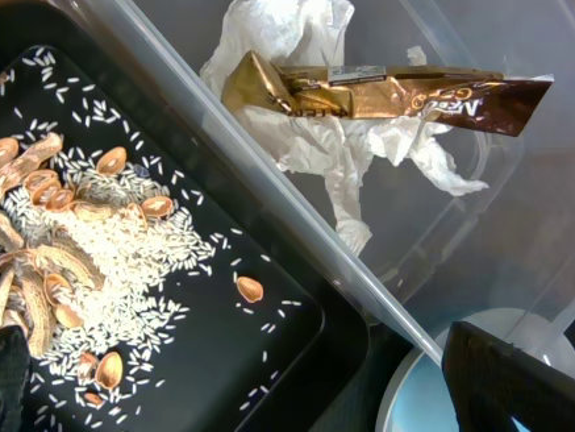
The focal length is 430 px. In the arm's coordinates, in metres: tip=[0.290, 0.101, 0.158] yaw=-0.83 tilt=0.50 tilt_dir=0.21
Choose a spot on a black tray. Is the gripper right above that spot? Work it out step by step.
Black tray: at (211, 366)
Where the gripper would land: (163, 243)
Error right in the image ~ 0.030 m
Error up in the image ~ -0.080 m
Image right, in the arm's axes = (cos(yaw), sin(yaw)) = (cos(-0.83), sin(-0.83)) = (0.675, -0.738)
Image up, in the arm's axes = (-sin(yaw), cos(yaw)) = (0.738, 0.675)
Move = error right * image right + error up * image up = 0.030 * (0.675, -0.738) + (-0.080) * (0.738, 0.675) = (-0.039, -0.076) m
New position = tip + move = (0.290, 0.101) + (-0.039, -0.076) = (0.251, 0.025) m
Length of the move = sqrt((-0.039)**2 + (-0.076)**2) = 0.085 m
Lined up (within 0.02 m)? 0.085 >= 0.02, so no
